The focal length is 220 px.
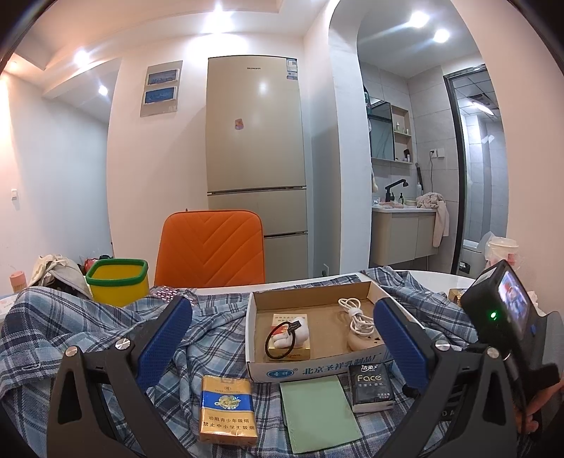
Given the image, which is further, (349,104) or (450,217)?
(450,217)

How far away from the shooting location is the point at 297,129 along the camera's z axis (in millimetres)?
1077

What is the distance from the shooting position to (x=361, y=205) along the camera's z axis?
4.349ft

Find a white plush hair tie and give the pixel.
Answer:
[299,332]

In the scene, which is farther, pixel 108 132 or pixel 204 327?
pixel 108 132

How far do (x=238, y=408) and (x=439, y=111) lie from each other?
2.446 m

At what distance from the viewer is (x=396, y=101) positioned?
1710mm

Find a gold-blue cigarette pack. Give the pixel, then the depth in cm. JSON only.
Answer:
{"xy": [227, 410], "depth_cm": 15.2}

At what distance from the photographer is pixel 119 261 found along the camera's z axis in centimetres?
38.7

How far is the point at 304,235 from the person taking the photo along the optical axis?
1.194 m

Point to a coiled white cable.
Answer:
(356, 315)

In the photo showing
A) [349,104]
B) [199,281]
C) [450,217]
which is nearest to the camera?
[199,281]

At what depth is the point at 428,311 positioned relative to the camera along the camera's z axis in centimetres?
29.1

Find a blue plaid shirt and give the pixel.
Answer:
(88, 328)

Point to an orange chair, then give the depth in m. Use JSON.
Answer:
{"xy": [212, 247], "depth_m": 0.582}

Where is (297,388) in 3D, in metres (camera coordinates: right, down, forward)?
(0.019, 0.174, 0.201)

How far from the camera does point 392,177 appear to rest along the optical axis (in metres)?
1.833

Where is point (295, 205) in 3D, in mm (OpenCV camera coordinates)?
(78, -156, 1150)

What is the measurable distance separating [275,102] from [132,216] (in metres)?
1.321

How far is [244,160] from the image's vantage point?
3.424 feet

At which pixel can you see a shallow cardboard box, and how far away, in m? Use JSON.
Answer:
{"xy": [368, 294], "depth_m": 0.405}

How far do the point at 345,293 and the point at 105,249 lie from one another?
3315 millimetres

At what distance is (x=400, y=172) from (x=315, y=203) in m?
1.001
